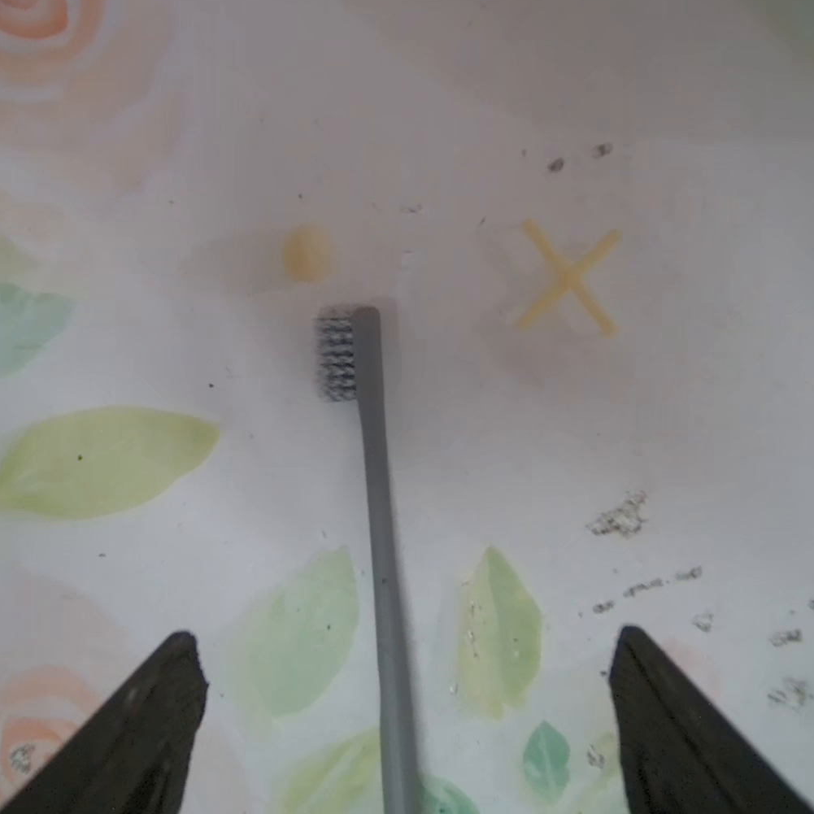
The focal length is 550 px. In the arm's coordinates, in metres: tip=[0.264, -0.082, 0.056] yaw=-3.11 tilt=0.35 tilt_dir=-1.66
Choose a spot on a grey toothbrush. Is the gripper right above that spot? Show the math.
Grey toothbrush: pixel (380, 527)
Where the gripper would land: (403, 545)
Offset right in the image ≈ -0.006 m
Offset up in the image ≈ 0.005 m
Image right, in the arm's axes = (cos(yaw), sin(yaw)) = (cos(-3.11), sin(-3.11)) = (-1.000, -0.032)
Image up, in the arm's axes = (-sin(yaw), cos(yaw)) = (0.032, -1.000)
Move = offset right × image right + offset up × image up = -0.006 × (-1.000, -0.032) + 0.005 × (0.032, -1.000) = (0.006, -0.005) m
Target = tip + move = (0.264, -0.082) + (0.006, -0.005) = (0.270, -0.087) m
Distance to move = √(0.006² + (-0.005)²) = 0.008 m
Lined up (within 0.02 m)? 0.008 < 0.02, so yes
